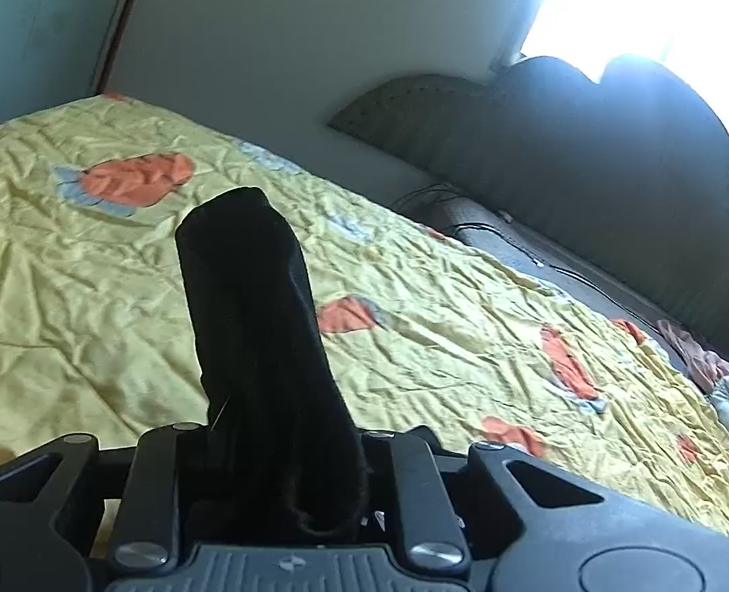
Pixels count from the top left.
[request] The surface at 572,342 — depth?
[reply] 76 centimeters
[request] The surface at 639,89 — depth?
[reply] 142 centimeters
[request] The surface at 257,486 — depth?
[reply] 9 centimeters
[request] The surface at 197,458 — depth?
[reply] 9 centimeters
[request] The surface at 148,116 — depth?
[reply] 67 centimeters
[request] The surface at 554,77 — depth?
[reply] 141 centimeters
